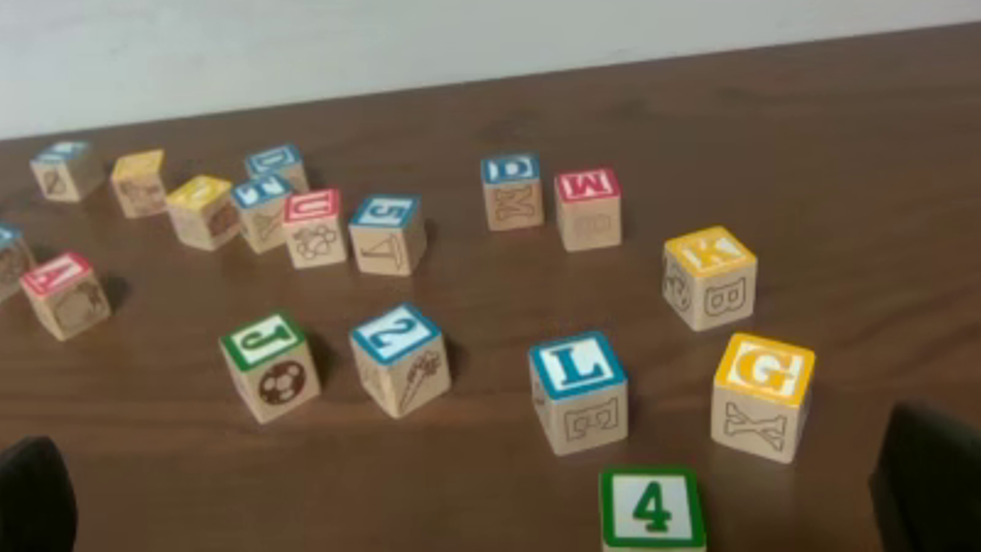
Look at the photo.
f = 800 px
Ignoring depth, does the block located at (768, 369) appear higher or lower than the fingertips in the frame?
higher
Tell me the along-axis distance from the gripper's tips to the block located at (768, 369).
16.6 centimeters
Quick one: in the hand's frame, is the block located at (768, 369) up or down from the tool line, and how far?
10.2 centimeters down
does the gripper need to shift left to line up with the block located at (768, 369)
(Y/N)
N
